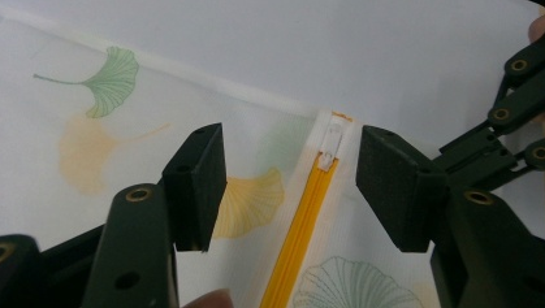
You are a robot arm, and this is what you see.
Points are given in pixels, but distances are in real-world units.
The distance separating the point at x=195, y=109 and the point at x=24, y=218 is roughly 0.10 metres.
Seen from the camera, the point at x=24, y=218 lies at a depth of 0.14 metres.
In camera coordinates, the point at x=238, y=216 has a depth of 0.14 metres.
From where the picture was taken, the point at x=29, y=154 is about 0.15 metres away.
